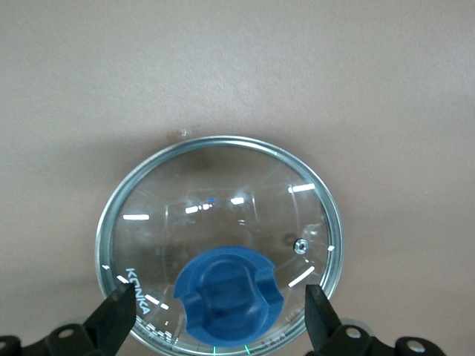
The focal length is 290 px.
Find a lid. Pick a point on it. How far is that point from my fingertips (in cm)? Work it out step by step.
Where the fingertips would meet: pixel (221, 289), depth ≈ 16.4 cm
Lid: pixel (222, 222), depth ≈ 20.1 cm
Ahead = object depth − fingertip depth = 20.1 − 16.4 = 3.7 cm
Right of the fingertips ≈ -0.2 cm
Down from the fingertips ≈ -3.4 cm
Straight-line distance = √(ahead² + right² + down²) = √(3.7² + (-0.2)² + (-3.4)²) = 5.0 cm
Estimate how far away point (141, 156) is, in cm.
18.6
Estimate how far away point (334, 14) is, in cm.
18.2
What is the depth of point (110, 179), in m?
0.187
